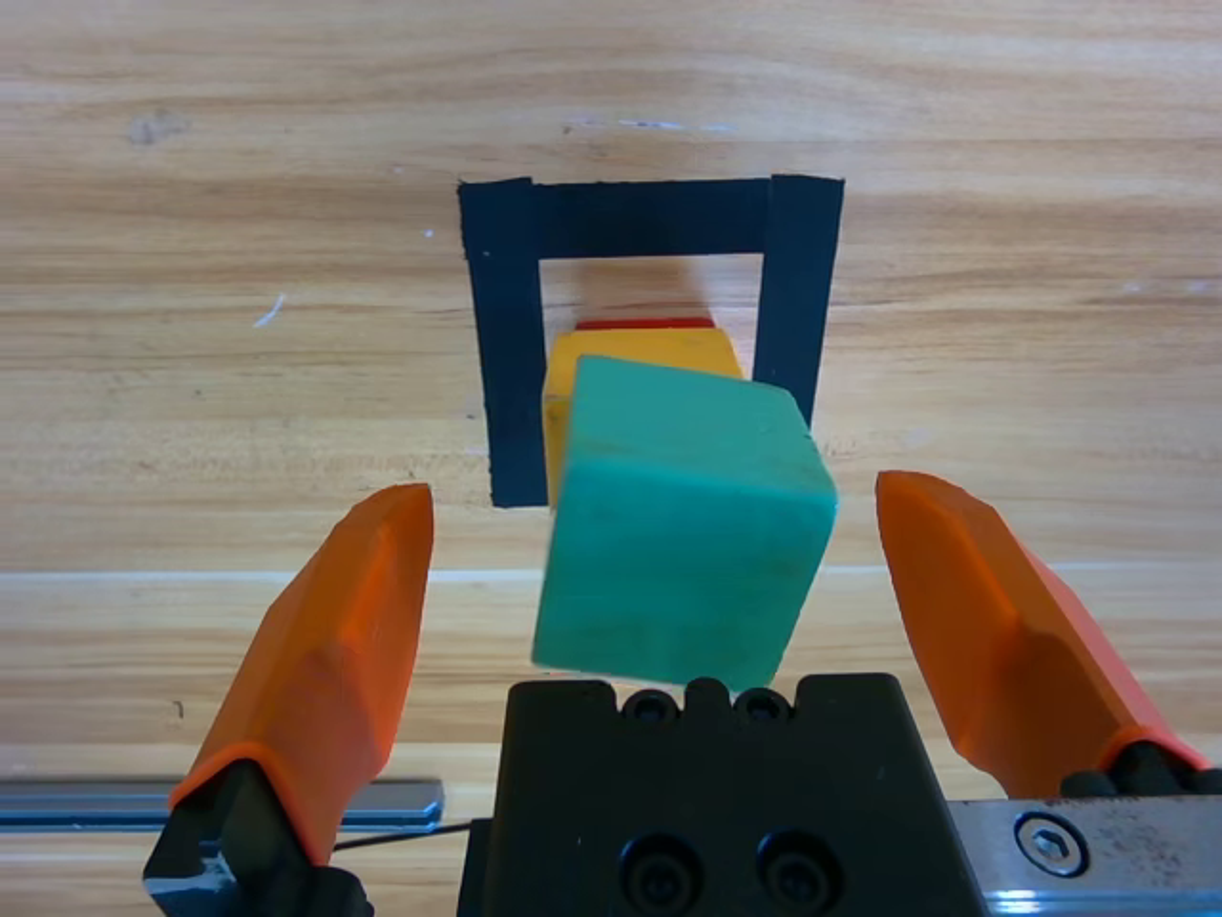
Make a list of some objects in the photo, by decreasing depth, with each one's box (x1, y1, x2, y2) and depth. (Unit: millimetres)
- black tape: [458, 176, 844, 508]; 205 mm
- yellow cube: [542, 329, 743, 508]; 194 mm
- green cube: [533, 357, 836, 690]; 112 mm
- metal rail: [0, 779, 1222, 917]; 65 mm

